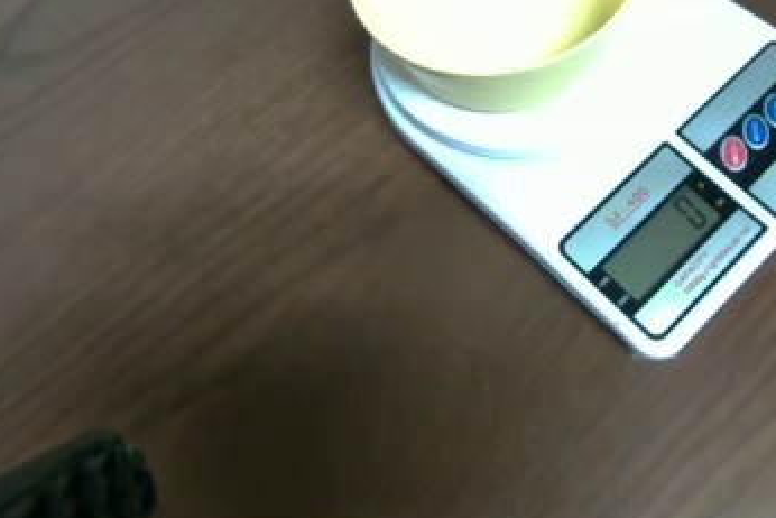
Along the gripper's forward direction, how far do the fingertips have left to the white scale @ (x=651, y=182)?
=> 0.208 m
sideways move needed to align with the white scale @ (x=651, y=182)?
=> 0.065 m right
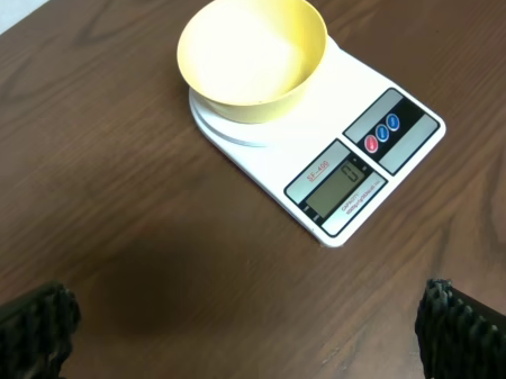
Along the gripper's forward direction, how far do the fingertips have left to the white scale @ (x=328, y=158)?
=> 0.208 m
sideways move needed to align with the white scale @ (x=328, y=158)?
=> 0.065 m right
